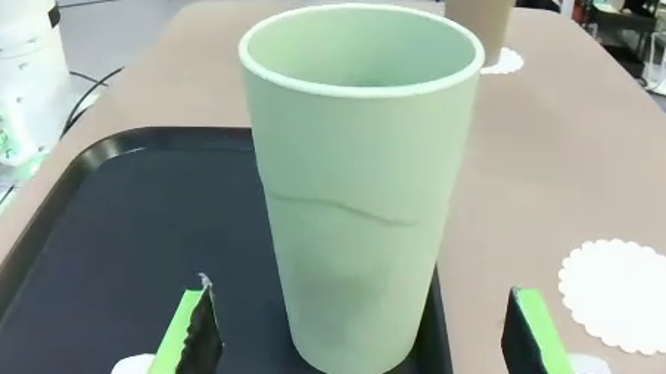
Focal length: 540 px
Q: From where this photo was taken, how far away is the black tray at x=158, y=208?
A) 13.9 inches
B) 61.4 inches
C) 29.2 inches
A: A
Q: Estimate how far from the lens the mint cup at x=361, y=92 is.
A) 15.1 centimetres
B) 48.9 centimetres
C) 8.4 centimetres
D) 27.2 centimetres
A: A
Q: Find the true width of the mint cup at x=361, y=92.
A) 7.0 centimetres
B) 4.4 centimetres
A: A
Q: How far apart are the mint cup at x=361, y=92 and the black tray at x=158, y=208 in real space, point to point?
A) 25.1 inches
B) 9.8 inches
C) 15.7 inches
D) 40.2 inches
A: B
